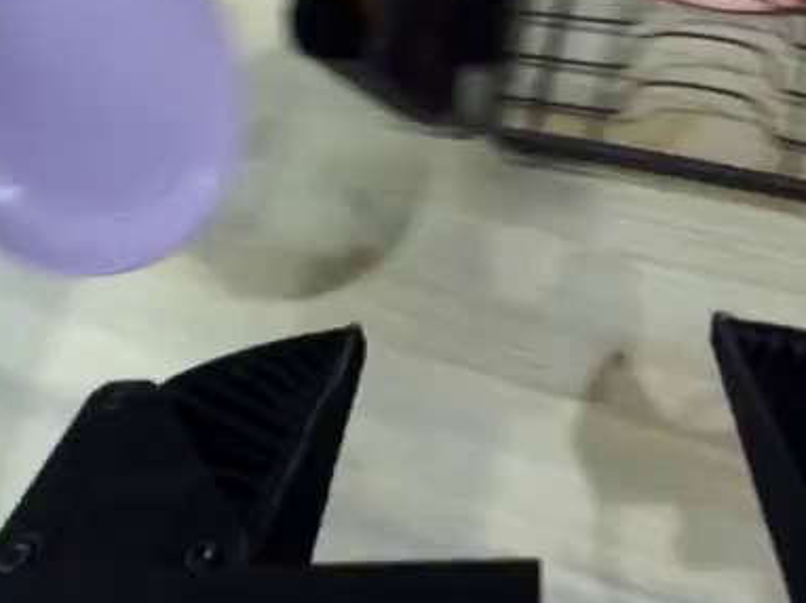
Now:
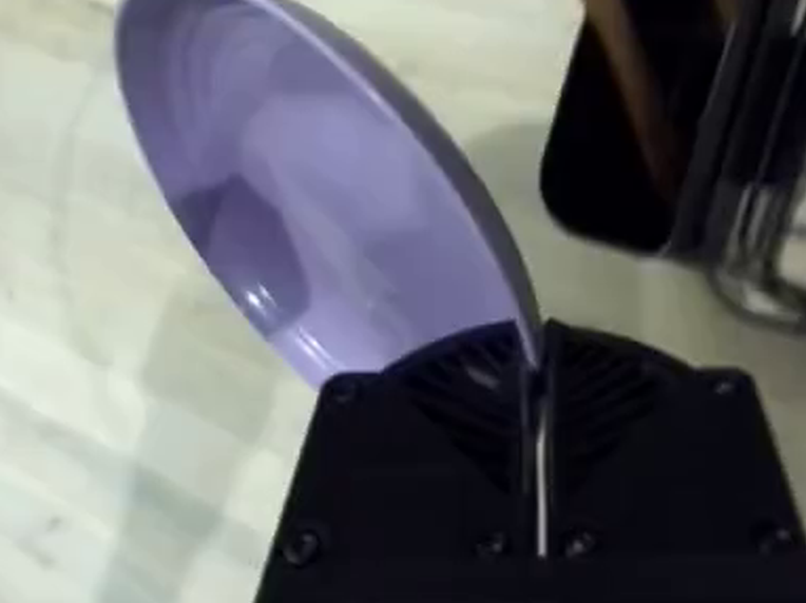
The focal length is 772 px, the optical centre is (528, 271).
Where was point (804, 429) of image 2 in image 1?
[533, 242]
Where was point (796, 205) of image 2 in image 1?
[518, 75]
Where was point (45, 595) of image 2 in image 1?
out of view
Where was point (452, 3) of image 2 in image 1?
out of view
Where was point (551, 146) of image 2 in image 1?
out of view
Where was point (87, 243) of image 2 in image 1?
out of view
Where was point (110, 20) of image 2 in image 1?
out of view
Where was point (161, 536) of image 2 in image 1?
out of view
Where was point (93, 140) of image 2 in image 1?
out of view
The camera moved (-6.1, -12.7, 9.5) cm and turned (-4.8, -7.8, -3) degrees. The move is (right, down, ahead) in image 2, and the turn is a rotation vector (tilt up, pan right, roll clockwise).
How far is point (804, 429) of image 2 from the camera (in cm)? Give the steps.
Match in image 1: (533, 242)
Lens distortion: small
Without the rotation = (533, 242) rotated by (4.8, 7.8, 3) degrees = (643, 179)
Disparity in y = 179 - 429 = -250 px
Pixels from centre = 179 - 271 = -92 px
Depth = (focal length × move down - pixels from centre × move ahead) / disparity = (772 × (-12.7) - (-92) × 9.5) / (-250) = (-9804.4 - (-874)) / (-250) = -8930.4 / (-250) = 35.7 cm
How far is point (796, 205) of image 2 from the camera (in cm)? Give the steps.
Match in image 1: (518, 75)
Lens distortion: small
Without the rotation = (518, 75) rotated by (4.8, 7.8, 3) degrees = (637, 5)
Disparity in y = 5 - 205 = -200 px
Pixels from centre = 5 - 271 = -266 px
Depth = (focal length × move down - pixels from centre × move ahead) / disparity = (772 × (-12.7) - (-266) × 9.5) / (-200) = (-9804.4 - (-2527)) / (-200) = -7277.4 / (-200) = 36.4 cm
